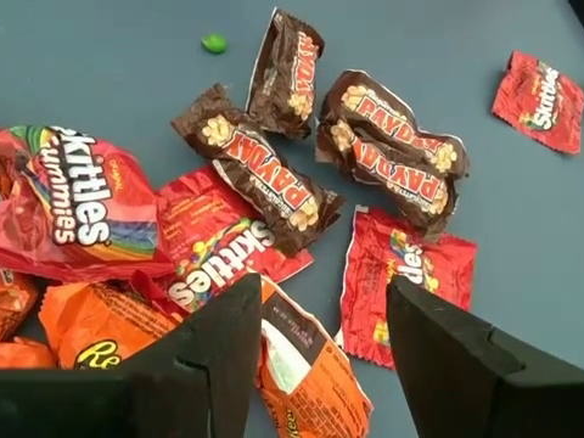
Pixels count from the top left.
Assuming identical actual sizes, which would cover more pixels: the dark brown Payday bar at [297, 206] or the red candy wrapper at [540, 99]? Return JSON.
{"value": "the dark brown Payday bar"}
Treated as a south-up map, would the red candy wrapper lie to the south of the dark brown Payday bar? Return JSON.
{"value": "yes"}
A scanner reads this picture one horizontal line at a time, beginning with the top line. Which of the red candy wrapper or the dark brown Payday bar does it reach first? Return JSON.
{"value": "the red candy wrapper"}
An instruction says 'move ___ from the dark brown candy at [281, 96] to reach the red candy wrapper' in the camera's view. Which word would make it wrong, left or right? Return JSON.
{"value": "left"}
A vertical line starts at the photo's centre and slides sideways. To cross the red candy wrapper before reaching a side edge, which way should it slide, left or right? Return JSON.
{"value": "right"}
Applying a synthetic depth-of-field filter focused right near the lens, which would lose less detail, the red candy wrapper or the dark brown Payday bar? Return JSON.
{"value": "the dark brown Payday bar"}
